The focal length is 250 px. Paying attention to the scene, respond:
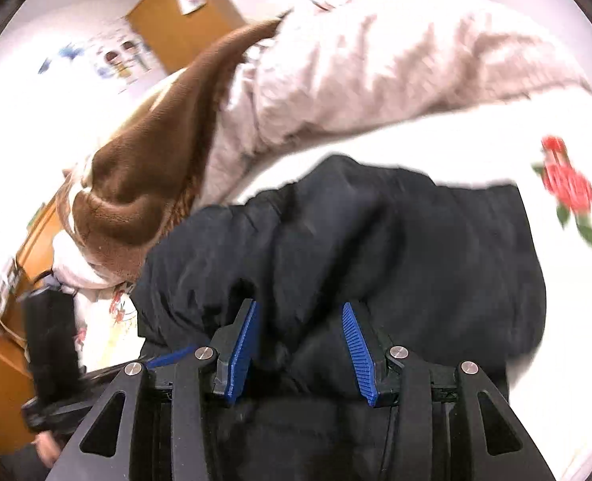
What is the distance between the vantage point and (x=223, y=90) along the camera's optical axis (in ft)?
1.277

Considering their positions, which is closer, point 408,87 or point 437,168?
point 437,168

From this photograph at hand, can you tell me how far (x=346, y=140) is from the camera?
1.463ft

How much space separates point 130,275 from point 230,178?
1.050 ft

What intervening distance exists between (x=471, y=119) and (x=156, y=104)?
578mm

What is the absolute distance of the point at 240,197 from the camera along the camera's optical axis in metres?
0.499

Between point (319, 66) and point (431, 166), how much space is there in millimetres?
258

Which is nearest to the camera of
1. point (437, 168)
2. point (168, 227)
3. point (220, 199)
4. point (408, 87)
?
point (437, 168)

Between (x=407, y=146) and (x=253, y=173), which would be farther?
(x=253, y=173)

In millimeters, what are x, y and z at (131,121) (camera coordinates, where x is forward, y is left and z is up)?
(398, 361, 261)

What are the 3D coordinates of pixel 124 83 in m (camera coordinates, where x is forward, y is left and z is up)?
(1.345, 1.445, 1.322)

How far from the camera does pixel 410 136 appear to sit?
36.0 cm

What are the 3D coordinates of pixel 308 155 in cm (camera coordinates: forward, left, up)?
(47.6, -2.6, 17.1)

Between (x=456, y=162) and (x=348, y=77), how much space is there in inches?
9.00

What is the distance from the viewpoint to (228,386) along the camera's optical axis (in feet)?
0.211

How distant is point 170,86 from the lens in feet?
1.227

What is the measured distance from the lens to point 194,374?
2.51 inches

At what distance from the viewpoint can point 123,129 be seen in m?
0.394

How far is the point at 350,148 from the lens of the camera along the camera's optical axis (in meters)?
0.420

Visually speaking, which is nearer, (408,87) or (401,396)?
(401,396)

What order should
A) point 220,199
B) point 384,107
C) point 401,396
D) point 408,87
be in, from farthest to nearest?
point 220,199 > point 384,107 > point 408,87 > point 401,396

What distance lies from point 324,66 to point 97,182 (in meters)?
0.479

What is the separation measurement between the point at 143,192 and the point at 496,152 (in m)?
0.590
